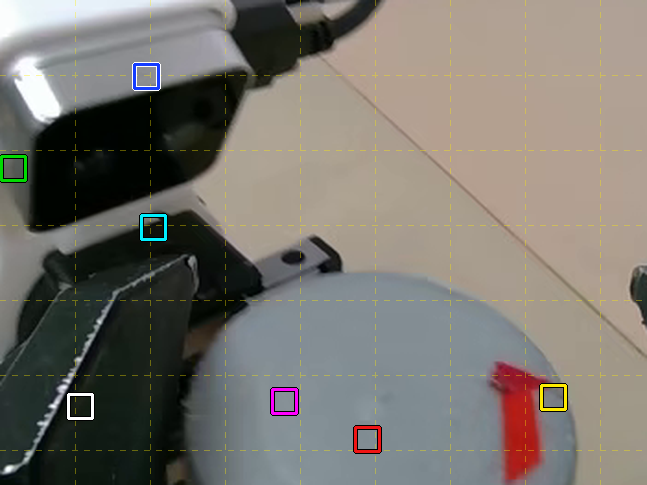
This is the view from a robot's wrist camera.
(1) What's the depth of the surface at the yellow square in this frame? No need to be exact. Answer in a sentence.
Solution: The estimated depth of the surface at the yellow square from the camera is 9 cm.
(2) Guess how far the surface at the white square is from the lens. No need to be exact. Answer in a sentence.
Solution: Relative to the camera, the surface at the white square sits at a depth of 7 cm.
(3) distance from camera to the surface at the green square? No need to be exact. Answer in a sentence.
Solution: The surface at the green square lies at roughly 13 cm from the camera.
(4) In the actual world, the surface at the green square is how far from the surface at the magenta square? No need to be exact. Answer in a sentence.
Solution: The surface at the magenta square lies at a distance from the surface at the green square of about 7 cm.
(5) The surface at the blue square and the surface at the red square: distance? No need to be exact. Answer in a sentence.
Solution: The surface at the blue square and the surface at the red square sit about 7 cm from each other.
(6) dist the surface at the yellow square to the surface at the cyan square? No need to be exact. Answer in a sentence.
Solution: The distance separating the surface at the yellow square and the surface at the cyan square is roughly 10 cm.
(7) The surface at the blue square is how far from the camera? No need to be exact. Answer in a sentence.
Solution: The camera depth at the surface at the blue square is 12 cm.
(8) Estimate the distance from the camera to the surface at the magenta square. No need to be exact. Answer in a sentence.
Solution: From the viewpoint of this photo, the surface at the magenta square is 9 cm away.
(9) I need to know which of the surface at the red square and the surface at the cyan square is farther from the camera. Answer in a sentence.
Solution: Of the surface at the red square and the surface at the cyan square, the more distant from the viewpoint is the surface at the cyan square.
